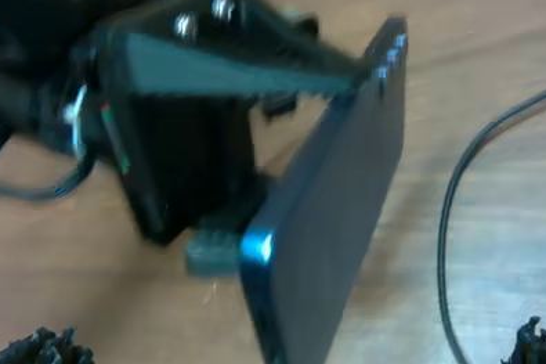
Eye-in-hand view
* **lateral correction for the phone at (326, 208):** right by 9 mm
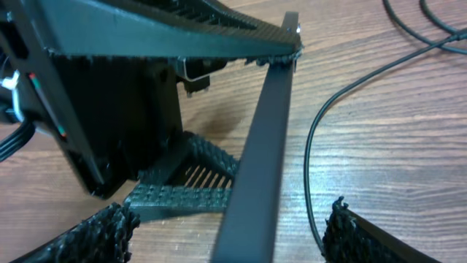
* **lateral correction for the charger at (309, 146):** right by 80 mm
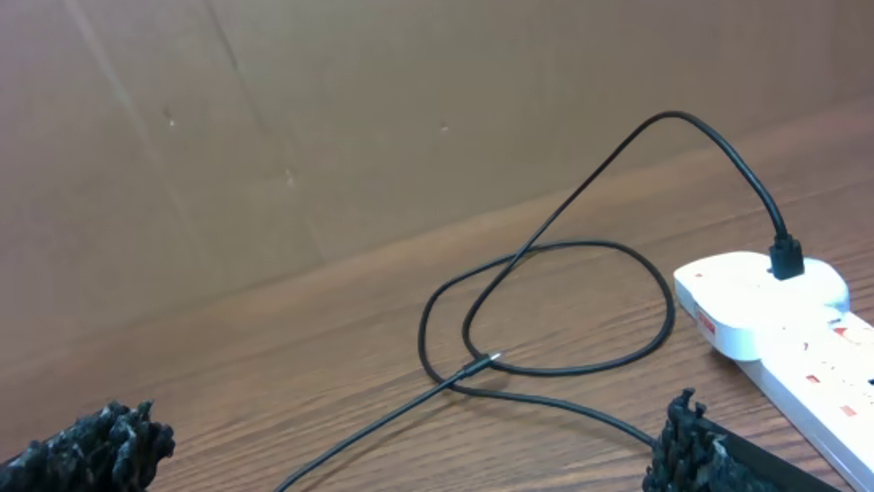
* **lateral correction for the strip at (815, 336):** right by 215 mm
